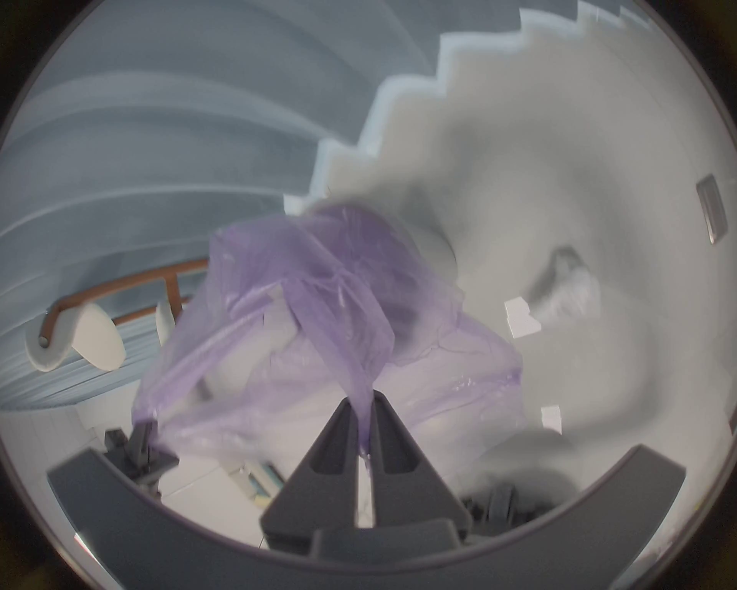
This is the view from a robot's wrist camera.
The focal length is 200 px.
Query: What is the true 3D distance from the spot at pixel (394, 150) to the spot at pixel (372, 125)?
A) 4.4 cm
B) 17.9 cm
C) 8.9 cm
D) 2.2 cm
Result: C)
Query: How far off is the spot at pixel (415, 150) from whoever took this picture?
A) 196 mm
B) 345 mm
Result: B)
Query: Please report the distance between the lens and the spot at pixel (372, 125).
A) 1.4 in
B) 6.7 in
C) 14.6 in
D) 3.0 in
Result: C)
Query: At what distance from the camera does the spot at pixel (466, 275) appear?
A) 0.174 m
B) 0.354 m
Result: B)
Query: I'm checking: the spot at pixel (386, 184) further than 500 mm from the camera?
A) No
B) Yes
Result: A)
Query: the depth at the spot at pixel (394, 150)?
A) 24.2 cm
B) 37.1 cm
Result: B)
